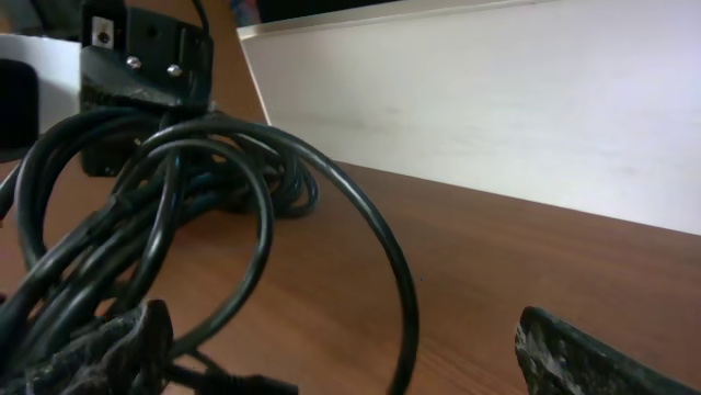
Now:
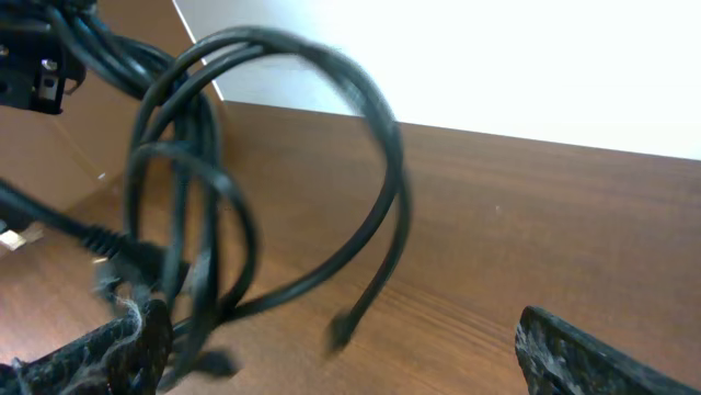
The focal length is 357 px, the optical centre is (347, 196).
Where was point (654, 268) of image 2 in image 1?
out of view
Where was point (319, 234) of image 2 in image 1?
[361, 287]
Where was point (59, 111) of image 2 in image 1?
moved
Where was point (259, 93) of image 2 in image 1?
hidden
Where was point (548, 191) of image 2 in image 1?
[601, 268]
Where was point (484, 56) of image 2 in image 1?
[536, 129]
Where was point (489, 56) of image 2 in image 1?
[540, 129]
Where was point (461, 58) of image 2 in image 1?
[512, 129]
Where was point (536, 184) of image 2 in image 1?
[588, 259]
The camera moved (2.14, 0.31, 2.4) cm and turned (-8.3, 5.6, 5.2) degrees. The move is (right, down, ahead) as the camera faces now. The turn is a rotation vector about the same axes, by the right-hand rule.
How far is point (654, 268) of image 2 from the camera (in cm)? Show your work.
Same point in image 1: out of view, so can't triangulate
Depth by eye ≈ 43.8 cm
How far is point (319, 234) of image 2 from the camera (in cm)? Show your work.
Same point in image 1: (361, 287)
Lens distortion: small
With the camera's turn undone = (361, 287) rotated by (8.3, -5.6, -5.2) degrees = (332, 234)
Shift in x = 332 - 319 = 13 px
Pixels from centre = 332 - 347 = -15 px
Depth = (focal length × move right - pixels from centre × move ahead) / shift = (357 × 2.14 - (-15) × 2.4) / 13 = (763.98 - (-36)) / 13 = 799.98 / 13 = 61.5 cm
